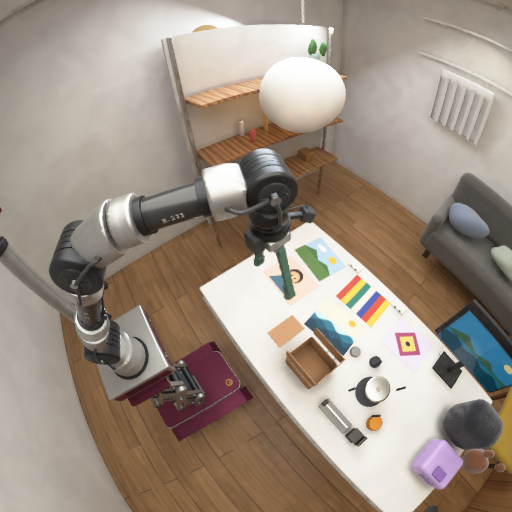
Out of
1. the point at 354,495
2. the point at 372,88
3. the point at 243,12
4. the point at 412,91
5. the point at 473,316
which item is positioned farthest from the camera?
the point at 372,88

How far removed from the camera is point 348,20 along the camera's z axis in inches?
65.94

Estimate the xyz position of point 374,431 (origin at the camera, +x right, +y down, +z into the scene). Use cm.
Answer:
(53.9, 79.8, 81.1)

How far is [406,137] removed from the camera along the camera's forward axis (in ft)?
7.016

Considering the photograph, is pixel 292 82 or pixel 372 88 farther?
pixel 372 88

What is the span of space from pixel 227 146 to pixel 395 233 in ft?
6.661

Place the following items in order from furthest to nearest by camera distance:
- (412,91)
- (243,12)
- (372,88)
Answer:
(372,88)
(412,91)
(243,12)

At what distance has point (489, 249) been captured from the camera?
1.521 meters

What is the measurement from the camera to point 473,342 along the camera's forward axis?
0.695m

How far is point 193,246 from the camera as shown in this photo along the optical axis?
2.523 metres

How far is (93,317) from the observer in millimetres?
448

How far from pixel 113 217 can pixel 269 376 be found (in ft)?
3.270

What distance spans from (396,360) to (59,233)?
8.743ft

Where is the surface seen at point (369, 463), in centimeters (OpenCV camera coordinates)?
(50.6, 92.5, 71.9)

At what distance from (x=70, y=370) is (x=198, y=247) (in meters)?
1.892

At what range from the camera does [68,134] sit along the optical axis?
4.145 ft

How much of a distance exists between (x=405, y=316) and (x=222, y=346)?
4.512ft

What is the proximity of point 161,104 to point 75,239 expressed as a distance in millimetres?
1819

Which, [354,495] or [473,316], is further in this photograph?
[354,495]

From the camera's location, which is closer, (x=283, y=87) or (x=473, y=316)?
(x=473, y=316)

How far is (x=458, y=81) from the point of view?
120.4cm

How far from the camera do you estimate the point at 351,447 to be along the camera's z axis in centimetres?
78.4

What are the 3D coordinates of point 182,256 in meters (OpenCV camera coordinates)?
(-0.764, 0.005, 2.453)
